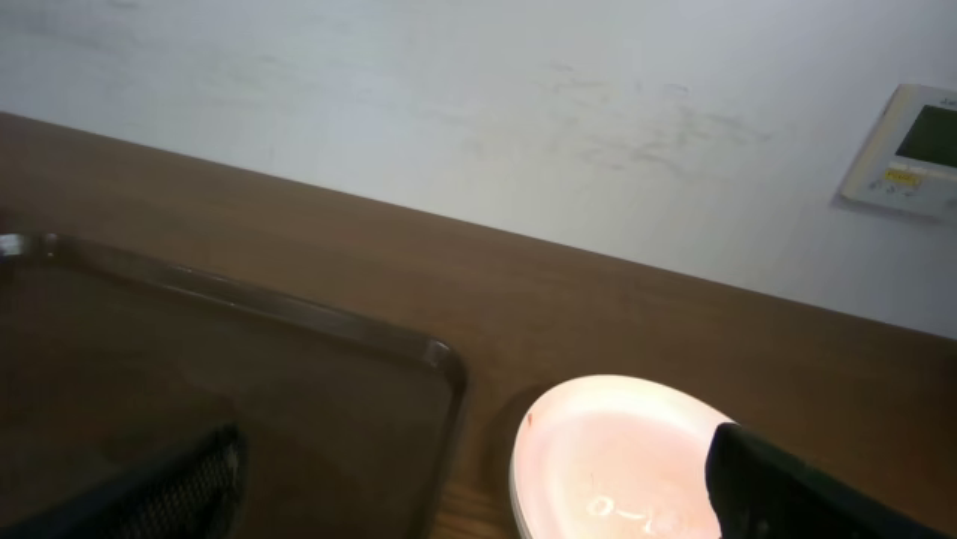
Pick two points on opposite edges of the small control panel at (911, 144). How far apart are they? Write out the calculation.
Actual span ≈ 12.9 cm
Edges: (898, 208), (925, 85)
Span in pixels = sqrt((925 - 898)^2 + (208 - 85)^2) = 126 px
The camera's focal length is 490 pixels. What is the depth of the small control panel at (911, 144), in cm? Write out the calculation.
Distance from the camera = focal length * actual span / span in pixels = 490 * 12.9 / 126 = 50.2 cm
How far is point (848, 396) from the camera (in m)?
0.452
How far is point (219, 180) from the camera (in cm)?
60.6
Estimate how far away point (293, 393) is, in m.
0.325
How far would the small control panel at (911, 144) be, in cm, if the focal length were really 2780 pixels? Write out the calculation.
Distance from the camera = focal length * actual span / span in pixels = 2780 * 12.9 / 126 = 284.6 cm
